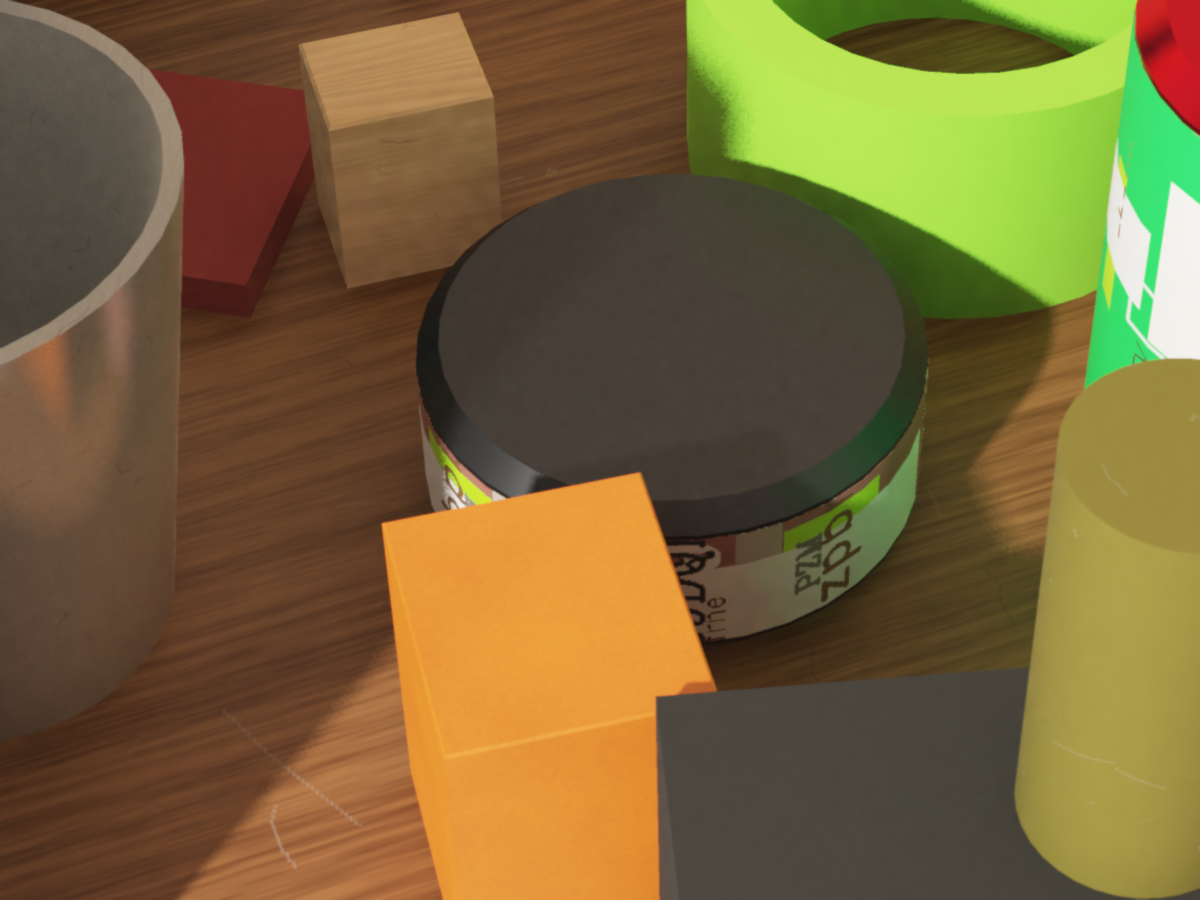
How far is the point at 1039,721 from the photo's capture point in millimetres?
369

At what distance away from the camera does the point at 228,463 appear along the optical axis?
0.52 meters

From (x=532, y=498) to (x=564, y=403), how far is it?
1.98 inches

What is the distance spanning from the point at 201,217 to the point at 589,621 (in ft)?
0.55

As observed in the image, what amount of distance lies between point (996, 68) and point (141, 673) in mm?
215

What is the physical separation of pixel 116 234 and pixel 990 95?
15.1 centimetres

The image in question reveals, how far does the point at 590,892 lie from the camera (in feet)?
1.42

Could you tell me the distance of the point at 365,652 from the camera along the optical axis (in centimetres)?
49.3

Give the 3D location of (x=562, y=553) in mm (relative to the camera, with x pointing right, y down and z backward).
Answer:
(-5, 15, -427)

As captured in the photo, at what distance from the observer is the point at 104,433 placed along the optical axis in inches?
17.25

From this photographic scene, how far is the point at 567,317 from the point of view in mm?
496

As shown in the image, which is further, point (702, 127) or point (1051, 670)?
point (702, 127)

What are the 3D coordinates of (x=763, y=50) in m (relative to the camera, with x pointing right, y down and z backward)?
(0.029, -0.070, -0.522)

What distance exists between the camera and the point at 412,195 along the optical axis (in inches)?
21.28

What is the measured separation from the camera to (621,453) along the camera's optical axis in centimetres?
47.4

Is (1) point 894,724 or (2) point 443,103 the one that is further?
(2) point 443,103

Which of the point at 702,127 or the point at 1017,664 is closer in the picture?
the point at 1017,664
